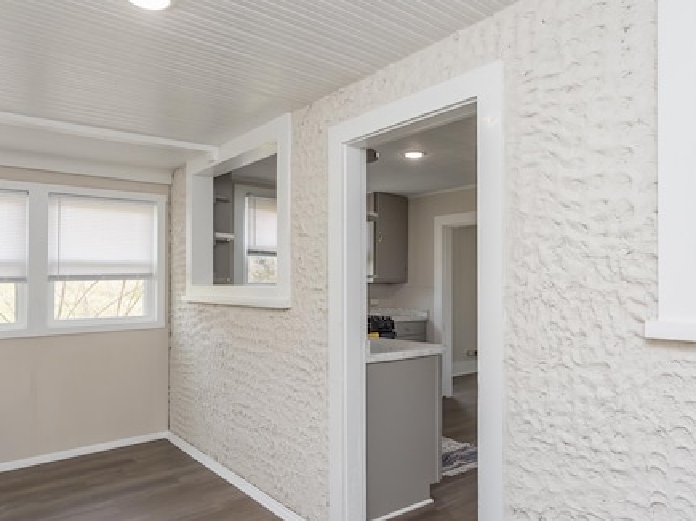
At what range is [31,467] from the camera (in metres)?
3.69

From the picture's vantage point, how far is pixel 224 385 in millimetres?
3553

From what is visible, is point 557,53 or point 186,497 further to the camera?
point 186,497

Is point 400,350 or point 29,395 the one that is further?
point 29,395

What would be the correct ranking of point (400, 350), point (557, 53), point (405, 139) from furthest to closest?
1. point (405, 139)
2. point (400, 350)
3. point (557, 53)

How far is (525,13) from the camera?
1.77 m

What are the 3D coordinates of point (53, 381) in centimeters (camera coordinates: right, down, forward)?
(-228, 94, 387)

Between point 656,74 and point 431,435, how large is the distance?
2307 mm

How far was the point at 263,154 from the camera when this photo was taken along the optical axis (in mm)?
3348

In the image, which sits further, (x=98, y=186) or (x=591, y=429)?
(x=98, y=186)

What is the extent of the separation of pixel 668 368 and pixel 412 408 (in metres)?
1.75

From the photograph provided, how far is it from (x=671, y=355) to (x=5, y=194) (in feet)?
13.8

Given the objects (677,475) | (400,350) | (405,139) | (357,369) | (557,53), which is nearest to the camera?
(677,475)

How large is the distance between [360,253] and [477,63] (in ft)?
3.41

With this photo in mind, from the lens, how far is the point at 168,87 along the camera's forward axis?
2.54 m

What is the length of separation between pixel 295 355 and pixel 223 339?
944mm

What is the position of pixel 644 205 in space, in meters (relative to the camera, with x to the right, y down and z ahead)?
(0.85, -0.16, 1.45)

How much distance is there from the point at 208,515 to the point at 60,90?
8.07 feet

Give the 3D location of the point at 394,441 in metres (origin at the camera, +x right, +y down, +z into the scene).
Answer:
(0.27, 1.05, 2.86)

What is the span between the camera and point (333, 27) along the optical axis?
1.97 metres

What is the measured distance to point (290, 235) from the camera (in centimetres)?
292

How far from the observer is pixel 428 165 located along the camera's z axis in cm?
450

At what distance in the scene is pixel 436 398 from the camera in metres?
3.09
